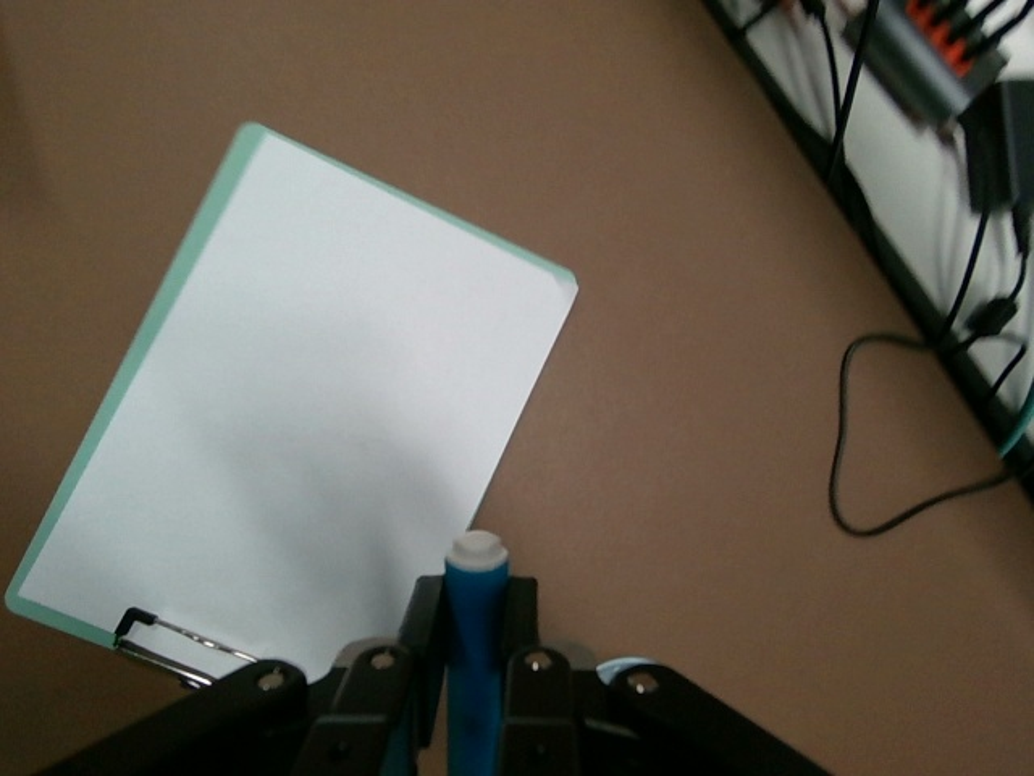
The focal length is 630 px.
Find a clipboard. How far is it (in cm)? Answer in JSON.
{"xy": [288, 453], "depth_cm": 35.9}
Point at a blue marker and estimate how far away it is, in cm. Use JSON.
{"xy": [479, 558], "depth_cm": 14.6}
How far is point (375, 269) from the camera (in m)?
0.370
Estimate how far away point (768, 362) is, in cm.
39.6
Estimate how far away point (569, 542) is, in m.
0.378
